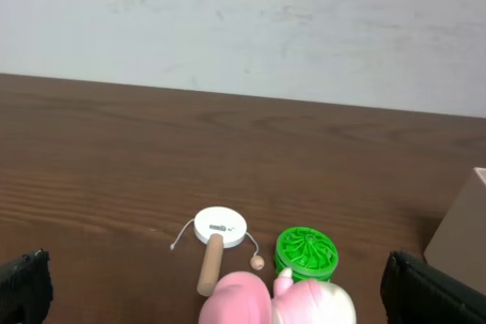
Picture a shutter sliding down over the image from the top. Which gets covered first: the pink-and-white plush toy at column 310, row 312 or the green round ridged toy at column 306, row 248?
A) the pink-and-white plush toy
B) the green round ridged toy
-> B)
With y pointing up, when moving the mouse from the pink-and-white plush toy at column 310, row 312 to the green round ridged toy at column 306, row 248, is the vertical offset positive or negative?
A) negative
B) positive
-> B)
